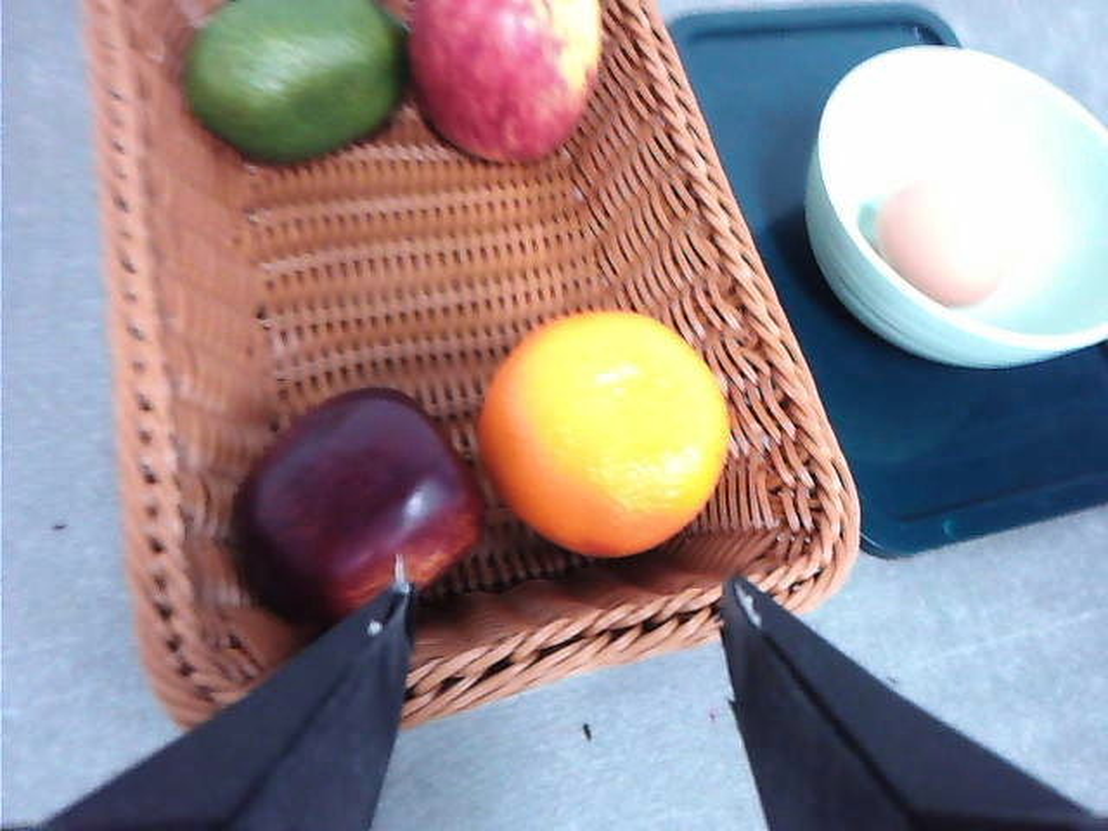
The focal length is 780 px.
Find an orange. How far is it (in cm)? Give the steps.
Location: (606, 425)
Edge pixels: (518, 345), (692, 519)
Apparent span = √((692 − 518)² + (519 − 345)²) = 246 px
Real span ≈ 7.4 cm
Depth = focal length × real span ÷ apparent span = 780 × 7.4 ÷ 246 = 23.5 cm
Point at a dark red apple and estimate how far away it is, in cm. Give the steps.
Location: (364, 485)
Edge pixels: (252, 587), (444, 440)
Apparent span = √((444 − 252)² + (587 − 440)²) = 242 px
Real span ≈ 6.4 cm
Depth = focal length × real span ÷ apparent span = 780 × 6.4 ÷ 242 = 20.6 cm
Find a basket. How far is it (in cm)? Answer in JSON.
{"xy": [393, 260], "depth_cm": 30.1}
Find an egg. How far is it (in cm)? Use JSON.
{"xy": [944, 229], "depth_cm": 35.8}
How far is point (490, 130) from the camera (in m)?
0.292
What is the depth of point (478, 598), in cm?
25.0
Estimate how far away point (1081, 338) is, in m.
0.282
